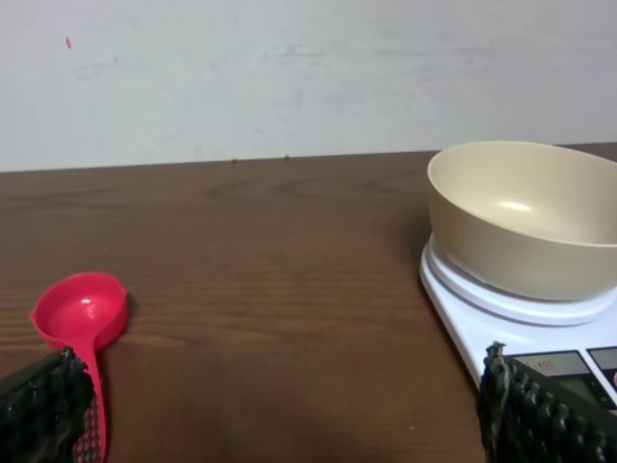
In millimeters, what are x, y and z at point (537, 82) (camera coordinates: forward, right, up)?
(606, 325, 211)

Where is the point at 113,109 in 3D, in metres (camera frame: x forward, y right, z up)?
(0.539, -0.259, 0.161)

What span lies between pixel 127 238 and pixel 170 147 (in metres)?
0.195

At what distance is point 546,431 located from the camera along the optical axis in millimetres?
75

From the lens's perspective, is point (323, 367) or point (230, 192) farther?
point (230, 192)

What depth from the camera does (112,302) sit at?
32.3 centimetres

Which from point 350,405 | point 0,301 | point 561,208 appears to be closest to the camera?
point 350,405

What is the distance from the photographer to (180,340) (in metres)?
0.313

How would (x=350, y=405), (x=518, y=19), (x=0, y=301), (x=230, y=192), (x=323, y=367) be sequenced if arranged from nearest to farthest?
(x=350, y=405) → (x=323, y=367) → (x=0, y=301) → (x=230, y=192) → (x=518, y=19)

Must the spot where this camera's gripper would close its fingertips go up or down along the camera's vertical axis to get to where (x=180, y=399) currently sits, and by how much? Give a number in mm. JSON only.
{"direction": "down", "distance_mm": 77}

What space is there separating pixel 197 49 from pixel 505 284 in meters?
0.442

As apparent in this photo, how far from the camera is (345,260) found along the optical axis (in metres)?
0.402

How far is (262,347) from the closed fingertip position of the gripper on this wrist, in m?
0.222

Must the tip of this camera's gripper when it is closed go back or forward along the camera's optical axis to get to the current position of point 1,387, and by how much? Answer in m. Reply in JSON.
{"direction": "back", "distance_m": 0.023}

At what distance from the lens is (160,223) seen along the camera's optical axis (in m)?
0.454

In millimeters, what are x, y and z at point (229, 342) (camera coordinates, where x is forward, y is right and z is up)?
(312, -60, -84)

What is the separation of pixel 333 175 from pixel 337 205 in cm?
8.1

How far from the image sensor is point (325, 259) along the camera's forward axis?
403 millimetres

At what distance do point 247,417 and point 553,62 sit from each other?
0.615 metres

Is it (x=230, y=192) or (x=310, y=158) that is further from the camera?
(x=310, y=158)

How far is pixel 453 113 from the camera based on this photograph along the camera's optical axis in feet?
2.006

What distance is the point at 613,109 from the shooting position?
0.647m

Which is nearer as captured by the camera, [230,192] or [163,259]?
[163,259]

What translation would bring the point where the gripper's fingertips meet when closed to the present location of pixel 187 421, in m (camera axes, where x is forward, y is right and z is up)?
(0.162, -0.071, -0.085)

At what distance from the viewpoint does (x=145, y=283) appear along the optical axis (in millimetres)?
368

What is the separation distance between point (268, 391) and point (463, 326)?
145 millimetres

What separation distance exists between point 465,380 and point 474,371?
0.058 ft
